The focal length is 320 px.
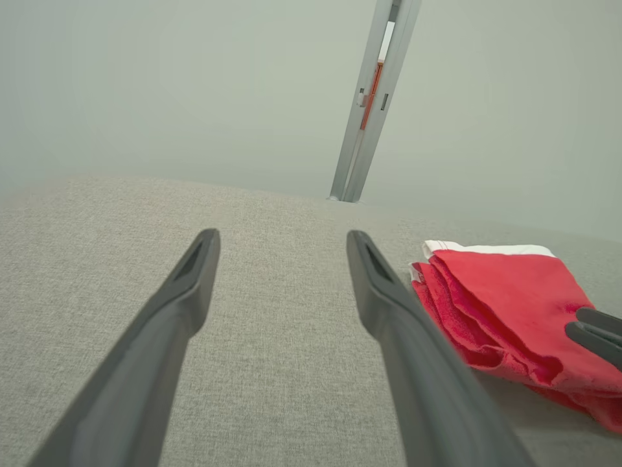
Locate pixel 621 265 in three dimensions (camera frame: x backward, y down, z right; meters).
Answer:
(-0.503, 0.048, 0.460)

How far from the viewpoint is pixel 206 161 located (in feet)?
2.42

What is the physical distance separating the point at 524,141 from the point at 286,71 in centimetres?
58.1

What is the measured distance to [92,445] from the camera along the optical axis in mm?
46

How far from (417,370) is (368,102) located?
0.72 m

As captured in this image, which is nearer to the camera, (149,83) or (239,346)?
(239,346)

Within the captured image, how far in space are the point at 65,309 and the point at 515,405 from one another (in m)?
0.34

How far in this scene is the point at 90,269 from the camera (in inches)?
10.27

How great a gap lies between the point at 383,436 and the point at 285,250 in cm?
18.8

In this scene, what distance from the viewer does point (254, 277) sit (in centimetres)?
29.5

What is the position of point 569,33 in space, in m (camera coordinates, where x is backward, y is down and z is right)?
(-0.671, -0.412, 0.534)

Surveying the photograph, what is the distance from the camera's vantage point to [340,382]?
0.23m

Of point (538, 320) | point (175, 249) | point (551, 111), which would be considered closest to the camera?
point (538, 320)

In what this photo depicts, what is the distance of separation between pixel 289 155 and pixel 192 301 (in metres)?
0.70

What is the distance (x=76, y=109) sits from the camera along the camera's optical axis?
0.64 metres

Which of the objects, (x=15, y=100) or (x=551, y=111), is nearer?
(x=15, y=100)

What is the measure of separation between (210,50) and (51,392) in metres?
0.65

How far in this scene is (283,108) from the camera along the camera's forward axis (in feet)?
2.28

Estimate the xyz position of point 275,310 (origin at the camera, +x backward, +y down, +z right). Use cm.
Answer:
(-26.7, 6.4, -3.0)

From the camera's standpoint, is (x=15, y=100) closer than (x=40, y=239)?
No

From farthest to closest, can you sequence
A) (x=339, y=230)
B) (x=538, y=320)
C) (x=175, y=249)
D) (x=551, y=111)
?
1. (x=551, y=111)
2. (x=339, y=230)
3. (x=175, y=249)
4. (x=538, y=320)

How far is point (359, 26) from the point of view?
62.7cm

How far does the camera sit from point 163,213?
35.8 centimetres
